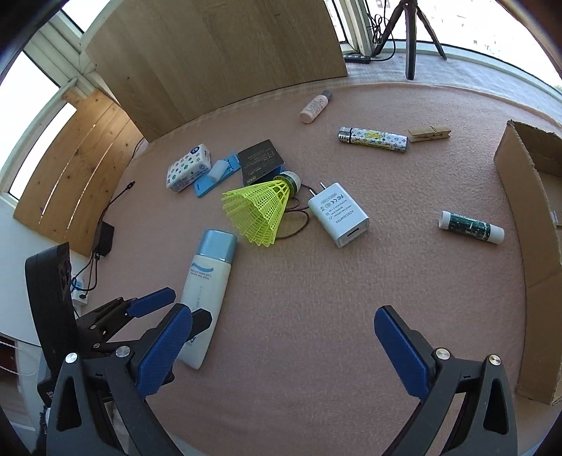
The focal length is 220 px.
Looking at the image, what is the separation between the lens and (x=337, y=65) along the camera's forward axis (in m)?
0.288

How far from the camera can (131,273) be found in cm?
29.2

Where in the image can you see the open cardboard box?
(527,210)

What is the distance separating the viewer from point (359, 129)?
211 mm

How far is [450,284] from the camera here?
5.26 inches

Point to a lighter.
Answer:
(372,139)

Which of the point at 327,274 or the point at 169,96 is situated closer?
the point at 327,274

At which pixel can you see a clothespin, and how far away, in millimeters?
(429,133), 179 millimeters

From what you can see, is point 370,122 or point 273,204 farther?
point 370,122

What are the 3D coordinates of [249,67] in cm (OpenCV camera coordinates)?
(-6.7, -36.1, 33.1)

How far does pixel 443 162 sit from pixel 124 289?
0.478 m

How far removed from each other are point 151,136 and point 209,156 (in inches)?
13.25

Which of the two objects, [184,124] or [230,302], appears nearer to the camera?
[230,302]

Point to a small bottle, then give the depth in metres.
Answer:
(314, 107), 0.249 metres

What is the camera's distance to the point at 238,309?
198 mm

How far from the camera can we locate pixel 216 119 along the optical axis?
361 millimetres

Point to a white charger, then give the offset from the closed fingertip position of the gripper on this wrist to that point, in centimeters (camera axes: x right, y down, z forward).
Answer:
[339,214], offset (4.5, -6.0, 4.1)

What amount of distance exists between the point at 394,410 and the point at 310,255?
154mm

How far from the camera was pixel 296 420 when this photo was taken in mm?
139

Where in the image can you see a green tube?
(471,226)

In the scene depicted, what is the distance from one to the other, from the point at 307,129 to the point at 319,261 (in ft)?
0.581

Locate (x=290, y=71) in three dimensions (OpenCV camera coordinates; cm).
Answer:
(1.7, -33.6, 32.3)

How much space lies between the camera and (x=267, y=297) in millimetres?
191
